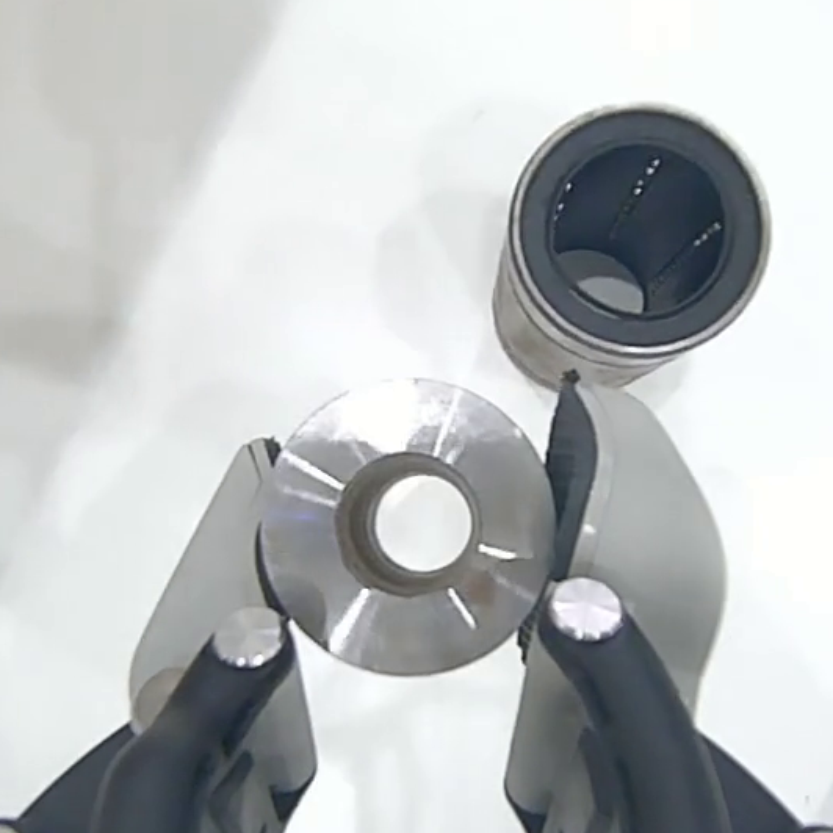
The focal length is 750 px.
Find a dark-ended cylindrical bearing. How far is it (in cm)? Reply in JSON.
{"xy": [638, 219], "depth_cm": 18.2}
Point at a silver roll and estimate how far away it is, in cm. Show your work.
Position in the image: (395, 616)
Opposite edges: (386, 673), (428, 381)
Apparent span = √((428 − 386)² + (673 − 381)²) = 295 px
Real span ≈ 4.1 cm
Distance from the camera = focal length × real span ÷ apparent span = 750 × 4.1 ÷ 295 = 10.4 cm
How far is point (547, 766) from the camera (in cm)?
8.8
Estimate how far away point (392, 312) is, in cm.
22.0
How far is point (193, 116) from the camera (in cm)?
22.4
